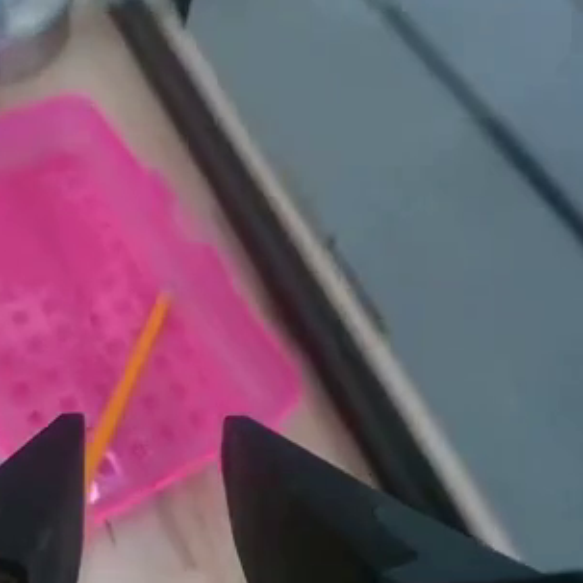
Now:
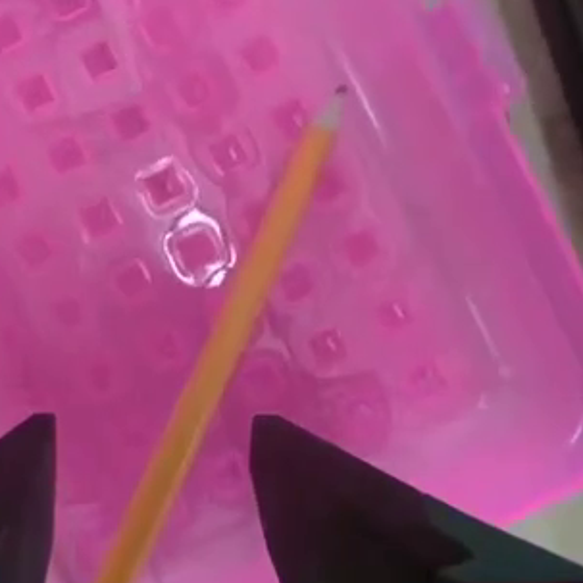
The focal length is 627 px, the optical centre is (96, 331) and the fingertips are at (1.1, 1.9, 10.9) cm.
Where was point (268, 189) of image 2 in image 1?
[141, 323]
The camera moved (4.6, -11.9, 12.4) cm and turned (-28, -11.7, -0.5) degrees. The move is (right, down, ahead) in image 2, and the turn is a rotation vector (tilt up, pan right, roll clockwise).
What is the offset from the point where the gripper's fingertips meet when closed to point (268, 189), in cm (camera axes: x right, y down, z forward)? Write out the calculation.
In image 1: (141, 323)
Lens distortion: small
With the camera's turn undone = (141, 323) rotated by (28, 11.7, 0.5) degrees = (294, -20)
Disparity in y = -20 − 189 = -209 px
Pixels from centre = -20 − 331 = -351 px
Depth = (focal length × move down − pixels from centre × move ahead) ÷ disparity = (627 × (-11.9) − (-351) × 12.4) ÷ (-209) = (-7461.3 − (-4352.4)) ÷ (-209) = -3108.9 ÷ (-209) = 14.9 cm
Right of the camera = (x − centre x) × depth ÷ focal length = (268 − 96) × 14.9 ÷ 627 = 4.1 cm
Down from the camera = (y − centre y) × depth ÷ focal length = (189 − 331) × 14.9 ÷ 627 = -3.4 cm
From the fingertips = (right, down, depth) − fingertips = (4.1, -3.4, 14.9) − (1.1, 1.9, 10.9) = (3.0, -5.3, 4.0) cm
Between the fingers? no
